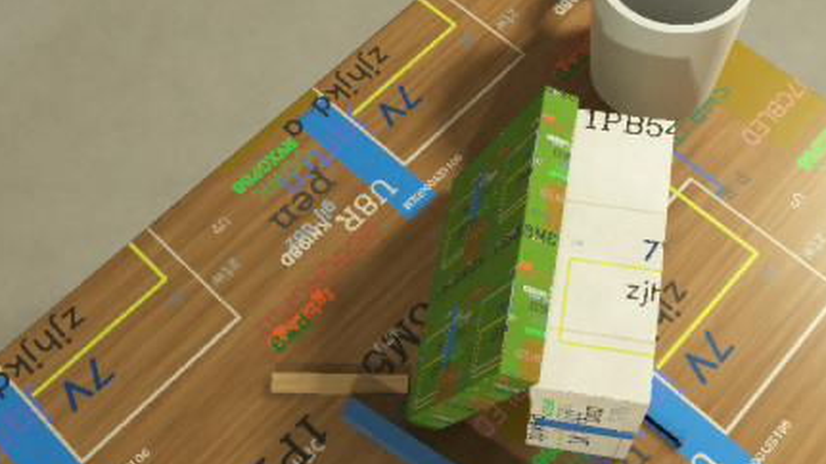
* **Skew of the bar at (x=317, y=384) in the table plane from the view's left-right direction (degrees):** 3 deg
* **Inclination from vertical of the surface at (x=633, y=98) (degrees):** 3 deg
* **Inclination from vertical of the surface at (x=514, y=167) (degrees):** 24 deg
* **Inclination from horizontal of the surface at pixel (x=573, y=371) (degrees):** 0 deg
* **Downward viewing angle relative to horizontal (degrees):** 65 deg
